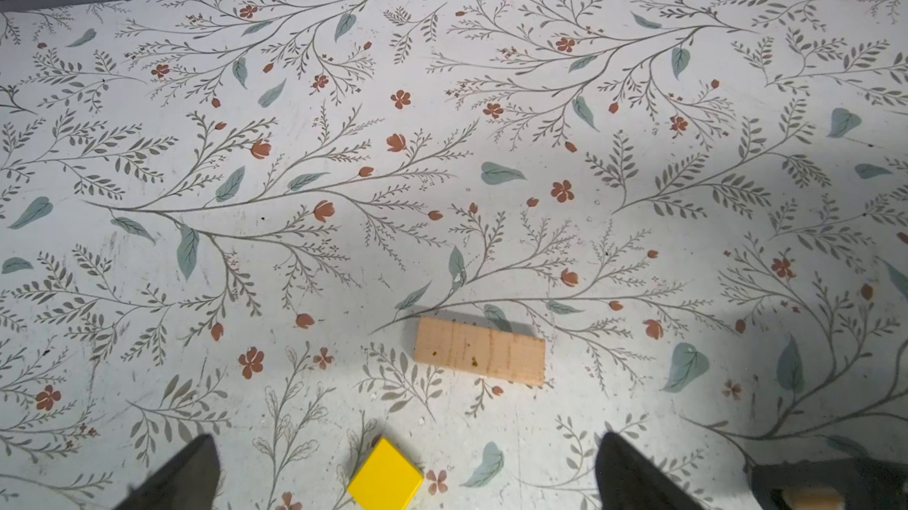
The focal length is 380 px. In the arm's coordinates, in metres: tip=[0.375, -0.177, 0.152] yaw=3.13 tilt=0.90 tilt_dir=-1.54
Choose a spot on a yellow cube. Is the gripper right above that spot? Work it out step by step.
Yellow cube: at (384, 483)
Going straight down, the gripper lands at: (415, 440)
Offset right in the image ≈ -0.016 m
Offset up in the image ≈ -0.018 m
Image right, in the arm's axes = (cos(yaw), sin(yaw)) = (cos(3.13), sin(3.13)) = (-1.000, 0.012)
Image up, in the arm's axes = (-sin(yaw), cos(yaw)) = (-0.012, -1.000)
Move = offset right · image right + offset up · image up = -0.016 · (-1.000, 0.012) + (-0.018) · (-0.012, -1.000) = (0.016, 0.018) m
Goal = tip + move = (0.375, -0.177) + (0.016, 0.018) = (0.391, -0.159) m
Distance to move = √(0.016² + 0.018²) = 0.024 m
Lined up (within 0.02 m)? 0.024 ≥ 0.02, so no
